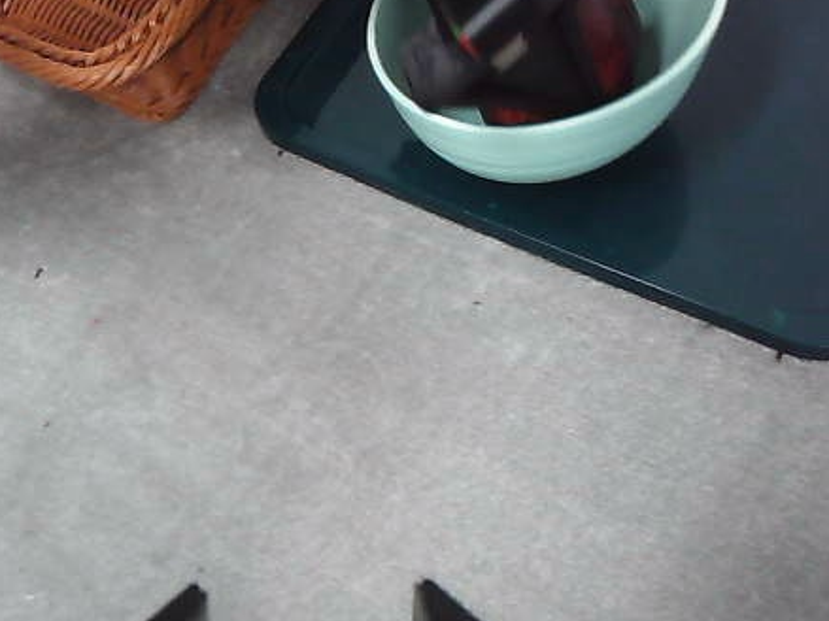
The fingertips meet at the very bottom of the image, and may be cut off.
Vertical misalignment, gripper frame, to the dark tray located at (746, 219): how much and which way? Reply in plain English. -> It's 2.4 cm up.
How far forward must the end effector still travel before its fingertips draw even with the dark tray? Reply in plain English. -> Approx. 20.3 cm.
What lateral correction lines the TCP up with the dark tray? Reply in plain English. -> Looks like 15.6 cm to the right.
